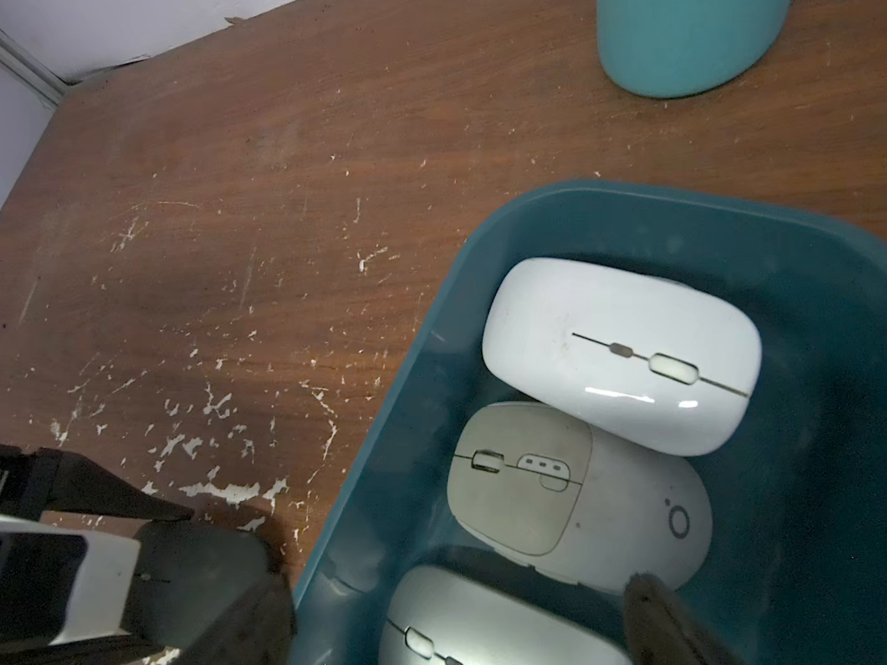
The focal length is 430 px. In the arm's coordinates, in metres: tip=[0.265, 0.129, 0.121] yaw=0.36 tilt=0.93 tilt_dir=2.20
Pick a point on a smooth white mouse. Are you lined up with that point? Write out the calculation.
Smooth white mouse: pixel (624, 346)
Going straight down, the gripper lands at: (537, 586)
Error right in the picture ≈ 0.047 m
Error up in the picture ≈ 0.076 m
Picture right, in the arm's axes = (cos(yaw), sin(yaw)) = (cos(0.36), sin(0.36)) = (0.936, 0.352)
Picture up, in the arm's axes = (-sin(yaw), cos(yaw)) = (-0.352, 0.936)
Move = error right × picture right + error up × picture up = 0.047 × (0.936, 0.352) + 0.076 × (-0.352, 0.936) = (0.017, 0.088) m
New position = tip + move = (0.265, 0.129) + (0.017, 0.088) = (0.282, 0.217) m
Distance to move = √(0.017² + 0.088²) = 0.090 m
Lined up (within 0.02 m)? 0.090 ≥ 0.02, so no
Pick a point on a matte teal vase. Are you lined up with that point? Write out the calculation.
Matte teal vase: pixel (679, 38)
Going straight down, the gripper lands at: (537, 586)
Error right in the picture ≈ 0.098 m
Error up in the picture ≈ 0.234 m
Picture right, in the arm's axes = (cos(yaw), sin(yaw)) = (cos(0.36), sin(0.36)) = (0.936, 0.352)
Picture up, in the arm's axes = (-sin(yaw), cos(yaw)) = (-0.352, 0.936)
Move = error right × picture right + error up × picture up = 0.098 × (0.936, 0.352) + 0.234 × (-0.352, 0.936) = (0.009, 0.254) m
New position = tip + move = (0.265, 0.129) + (0.009, 0.254) = (0.274, 0.383) m
Distance to move = √(0.009² + 0.254²) = 0.254 m
Lined up (within 0.02 m)? 0.254 ≥ 0.02, so no
